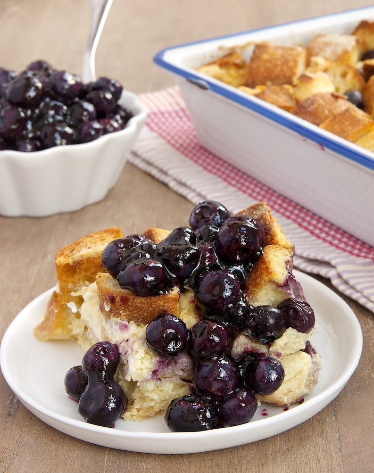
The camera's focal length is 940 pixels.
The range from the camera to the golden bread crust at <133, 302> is 33.3 cm.
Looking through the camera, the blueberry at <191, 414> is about 31.6 cm away.
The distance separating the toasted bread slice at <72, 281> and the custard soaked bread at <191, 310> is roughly 5.8 cm.
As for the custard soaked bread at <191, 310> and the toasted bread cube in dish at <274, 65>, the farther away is the toasted bread cube in dish.
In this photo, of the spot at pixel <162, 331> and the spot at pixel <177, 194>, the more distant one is the spot at pixel <177, 194>.
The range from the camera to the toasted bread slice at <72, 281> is 37.4 cm.
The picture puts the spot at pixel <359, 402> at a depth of 34.9 cm.
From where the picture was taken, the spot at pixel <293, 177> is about 47.8 cm away.
